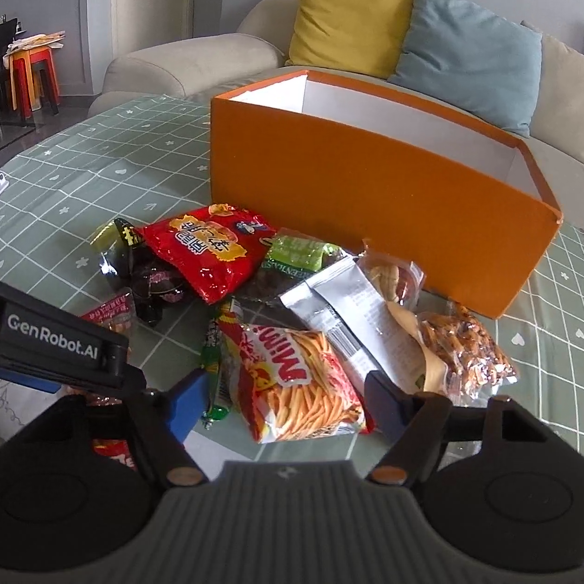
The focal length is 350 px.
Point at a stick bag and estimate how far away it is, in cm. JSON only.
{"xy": [298, 380], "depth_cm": 15.7}
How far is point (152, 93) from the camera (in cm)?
71.2
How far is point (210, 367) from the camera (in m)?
0.194
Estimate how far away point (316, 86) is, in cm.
39.9
